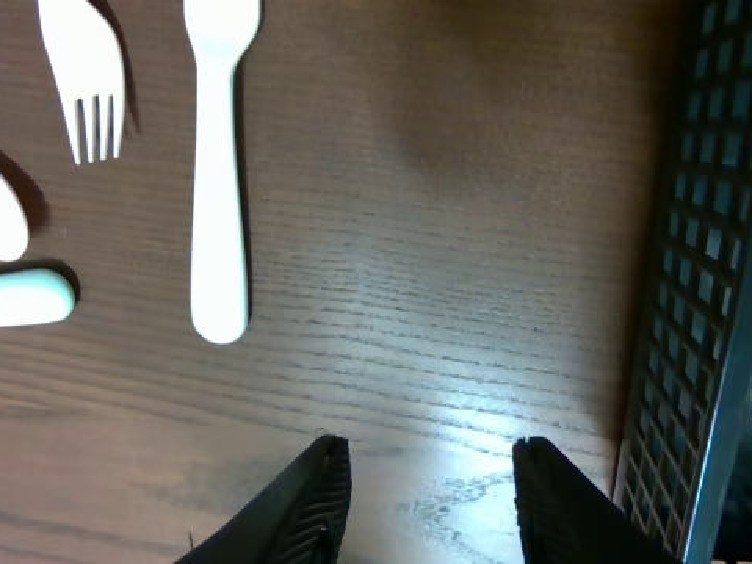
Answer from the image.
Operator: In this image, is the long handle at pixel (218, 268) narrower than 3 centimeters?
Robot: yes
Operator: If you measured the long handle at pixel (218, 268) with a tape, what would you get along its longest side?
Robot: In real life, the long handle at pixel (218, 268) is about 10.3 centimeters long.
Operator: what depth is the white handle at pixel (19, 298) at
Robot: The picture puts the white handle at pixel (19, 298) at a depth of 20.0 centimeters.
